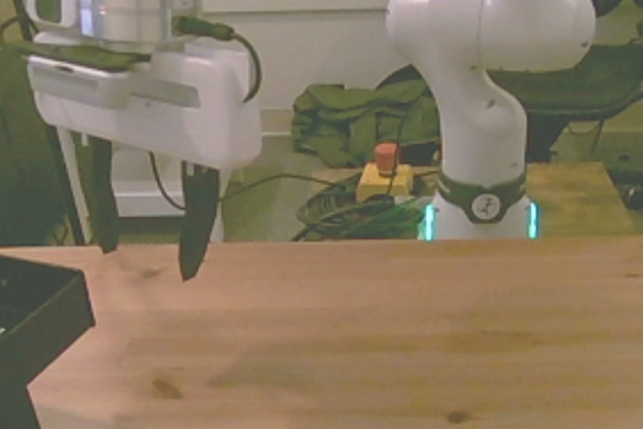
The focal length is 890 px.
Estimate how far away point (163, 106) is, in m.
0.623
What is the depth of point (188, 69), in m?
0.600
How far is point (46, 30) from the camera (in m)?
0.646
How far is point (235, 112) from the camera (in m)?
0.596
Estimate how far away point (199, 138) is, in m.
0.615
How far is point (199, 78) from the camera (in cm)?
59.8
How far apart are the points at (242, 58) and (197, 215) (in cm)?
12.6
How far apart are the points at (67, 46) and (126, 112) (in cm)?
6.5
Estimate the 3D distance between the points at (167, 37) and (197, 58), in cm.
2.9
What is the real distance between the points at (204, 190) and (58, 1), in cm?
16.2
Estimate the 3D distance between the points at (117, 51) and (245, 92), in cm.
9.5
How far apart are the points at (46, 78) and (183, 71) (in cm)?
13.8
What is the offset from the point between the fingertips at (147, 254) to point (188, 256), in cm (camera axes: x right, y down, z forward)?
3.9, 0.4, -3.4
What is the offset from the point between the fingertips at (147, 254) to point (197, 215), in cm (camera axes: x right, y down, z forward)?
4.8, -2.6, -4.9
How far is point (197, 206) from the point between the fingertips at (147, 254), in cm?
8.0
